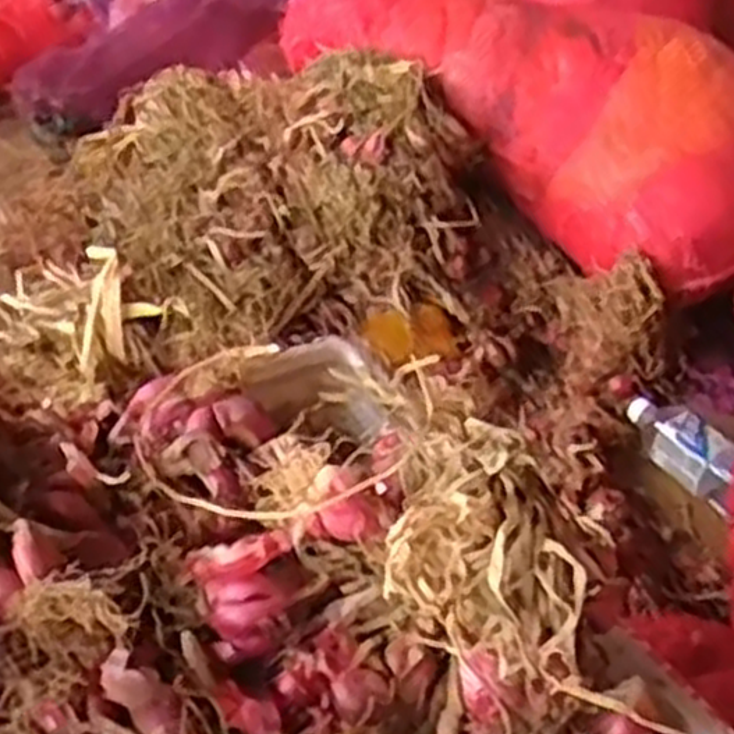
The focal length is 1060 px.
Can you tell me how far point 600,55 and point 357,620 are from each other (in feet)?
3.386

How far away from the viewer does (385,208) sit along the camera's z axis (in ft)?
4.221

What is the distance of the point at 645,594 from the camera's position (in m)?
1.015

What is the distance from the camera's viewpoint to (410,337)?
1308 millimetres

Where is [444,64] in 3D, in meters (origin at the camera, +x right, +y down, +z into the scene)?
(0.102, -0.392, 1.372)

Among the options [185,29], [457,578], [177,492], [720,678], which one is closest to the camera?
[457,578]

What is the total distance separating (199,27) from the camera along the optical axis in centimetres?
175.2

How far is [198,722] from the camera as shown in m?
0.461

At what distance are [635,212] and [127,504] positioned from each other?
921 millimetres

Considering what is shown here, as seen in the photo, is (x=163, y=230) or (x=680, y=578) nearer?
(x=680, y=578)

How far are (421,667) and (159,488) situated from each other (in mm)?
156

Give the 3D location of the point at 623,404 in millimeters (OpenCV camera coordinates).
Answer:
(313, 46, 1277)

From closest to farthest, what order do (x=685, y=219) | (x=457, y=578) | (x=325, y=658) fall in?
(x=457, y=578), (x=325, y=658), (x=685, y=219)

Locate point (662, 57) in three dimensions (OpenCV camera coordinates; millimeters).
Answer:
(370, -387, 1313)

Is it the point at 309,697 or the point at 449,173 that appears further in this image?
the point at 449,173

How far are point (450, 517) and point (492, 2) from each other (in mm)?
1140

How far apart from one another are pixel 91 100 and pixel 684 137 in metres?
0.970

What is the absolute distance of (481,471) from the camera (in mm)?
432

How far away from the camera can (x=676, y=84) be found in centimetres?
129.6

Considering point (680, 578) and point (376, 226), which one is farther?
point (376, 226)

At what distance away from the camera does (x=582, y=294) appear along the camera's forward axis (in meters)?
1.356

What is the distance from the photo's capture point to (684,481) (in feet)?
3.961

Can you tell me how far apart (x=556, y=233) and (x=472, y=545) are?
101.4 centimetres
